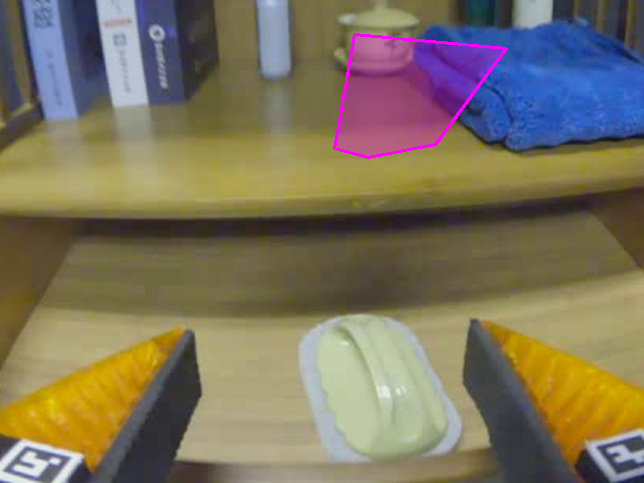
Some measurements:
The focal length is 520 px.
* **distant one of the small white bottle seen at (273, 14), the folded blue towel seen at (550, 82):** The small white bottle.
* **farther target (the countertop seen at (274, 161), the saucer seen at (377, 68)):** The saucer.
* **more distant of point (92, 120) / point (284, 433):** Point (92, 120).
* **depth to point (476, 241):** 16in.
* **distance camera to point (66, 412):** 4in.
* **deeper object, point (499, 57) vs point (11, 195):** Point (499, 57).
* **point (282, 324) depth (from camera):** 13in.
